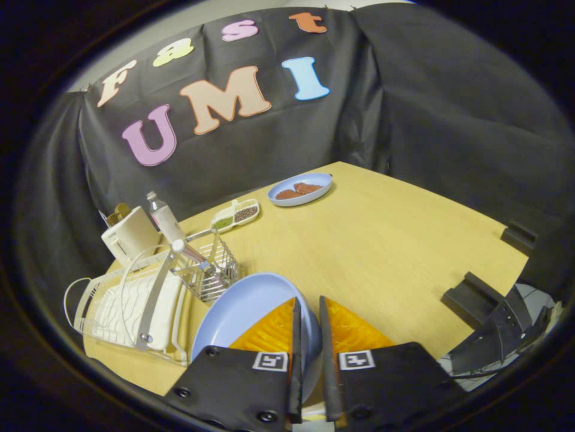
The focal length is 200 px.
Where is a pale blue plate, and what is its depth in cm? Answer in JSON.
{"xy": [321, 179], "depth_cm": 61.2}
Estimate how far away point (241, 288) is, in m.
0.22
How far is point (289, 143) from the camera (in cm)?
79.8
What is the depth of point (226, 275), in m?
0.27
